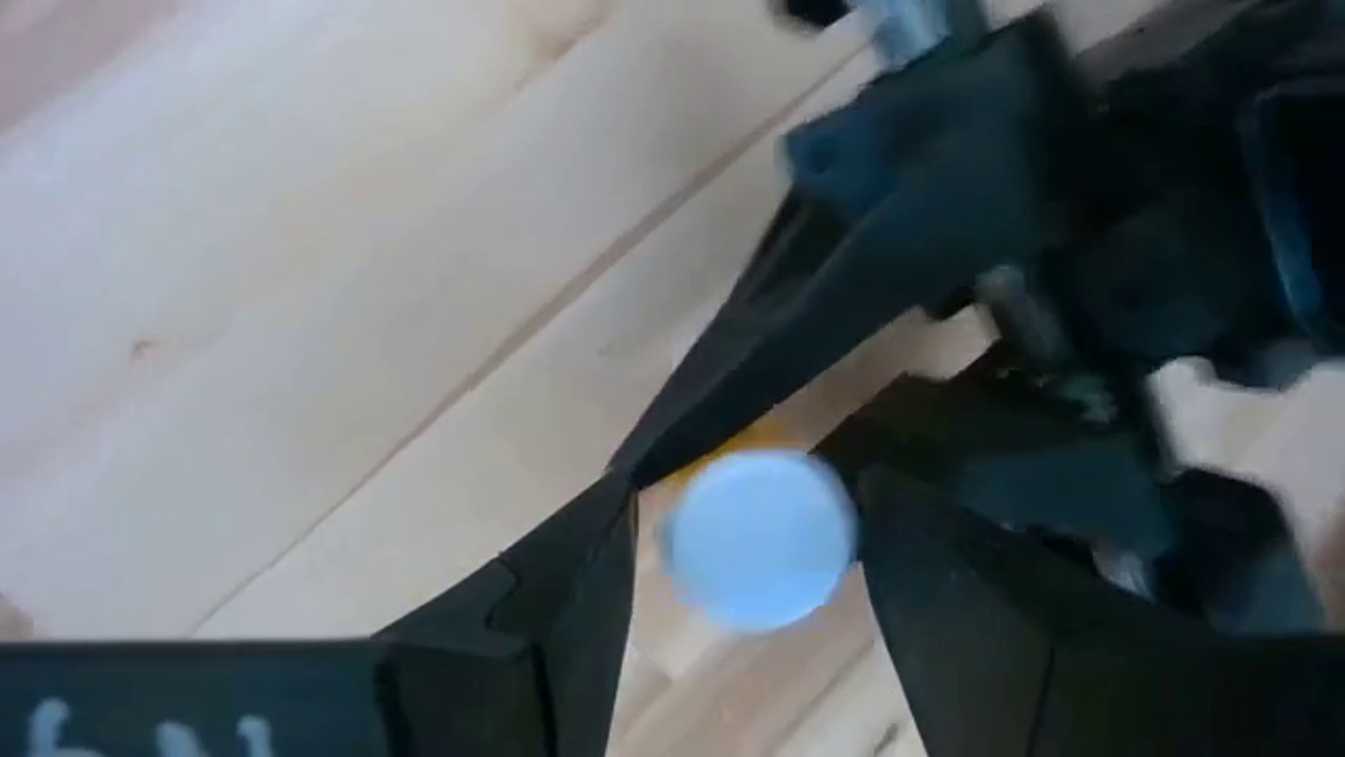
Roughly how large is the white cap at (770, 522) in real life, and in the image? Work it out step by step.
Physical size ~ 2.6 cm
Edge pixels: (712, 618), (811, 456)
Size in the image = sqrt((811 - 712)**2 + (618 - 456)**2) = 190 px
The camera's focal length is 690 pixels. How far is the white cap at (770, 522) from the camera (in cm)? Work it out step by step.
Distance from the camera = focal length * physical size / size in the image = 690 * 2.6 / 190 = 9.4 cm
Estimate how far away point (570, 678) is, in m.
0.073
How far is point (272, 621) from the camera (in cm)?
15.0
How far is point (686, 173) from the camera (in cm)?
17.5
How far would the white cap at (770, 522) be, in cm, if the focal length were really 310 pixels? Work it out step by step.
Distance from the camera = focal length * physical size / size in the image = 310 * 2.6 / 190 = 4.2 cm
